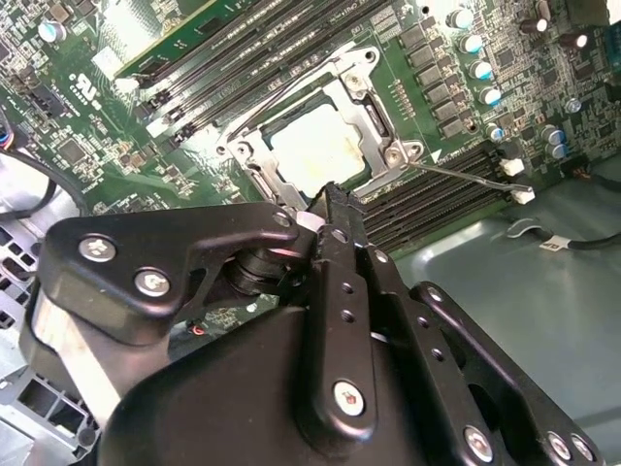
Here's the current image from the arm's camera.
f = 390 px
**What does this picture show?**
A black robotic hand or gripper is reaching over a green computer motherboard with an open-looking processor socket area.

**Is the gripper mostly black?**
Yes, mostly black.

**Is pixel <152, 350> more in the foreground than the point at <377, 109>? True or false?**
true

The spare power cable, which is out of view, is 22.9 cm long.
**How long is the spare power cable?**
The spare power cable is 22.9 cm long.

**Could you check which is nearer to the camera, pixel <516, 17> or the thin metal locking lever at <464, 176>?**
pixel <516, 17>

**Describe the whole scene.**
A black mechanical gripper with silver screws fills the lower part of the view, its fingertips near a bright square chip in a metal frame. Around the chip is a green circuit board with dark memory slots and many small components. A smooth grey-green metal surface lies to the right, and some cables and pale metal or plastic parts are at the edges.

